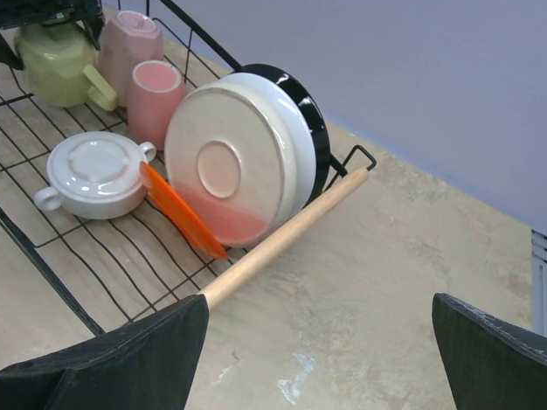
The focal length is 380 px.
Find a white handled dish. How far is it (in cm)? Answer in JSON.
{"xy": [95, 187], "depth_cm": 43.5}
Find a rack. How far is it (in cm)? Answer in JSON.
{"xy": [121, 266], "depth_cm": 45.4}
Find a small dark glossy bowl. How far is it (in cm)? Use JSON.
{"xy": [270, 72], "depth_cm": 45.3}
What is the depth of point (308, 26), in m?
0.618
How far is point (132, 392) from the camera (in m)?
0.086
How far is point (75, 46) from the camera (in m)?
0.453
